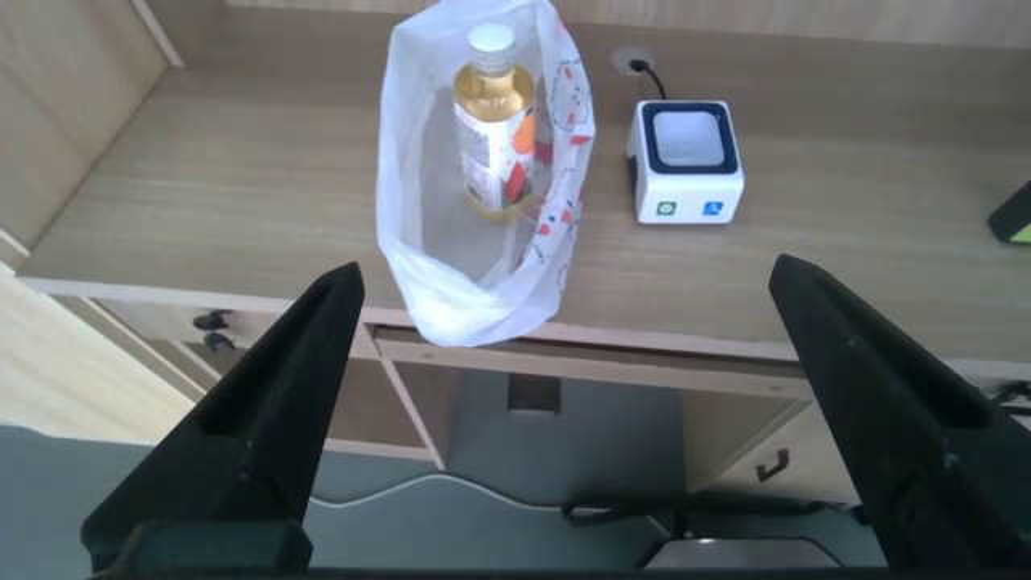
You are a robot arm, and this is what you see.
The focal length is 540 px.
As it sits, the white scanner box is 6.5 cm tall.
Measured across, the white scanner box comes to 10.0 cm.
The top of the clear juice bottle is 17.3 cm above the table.
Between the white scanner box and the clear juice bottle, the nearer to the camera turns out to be the clear juice bottle.
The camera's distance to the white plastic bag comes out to 38.5 cm.
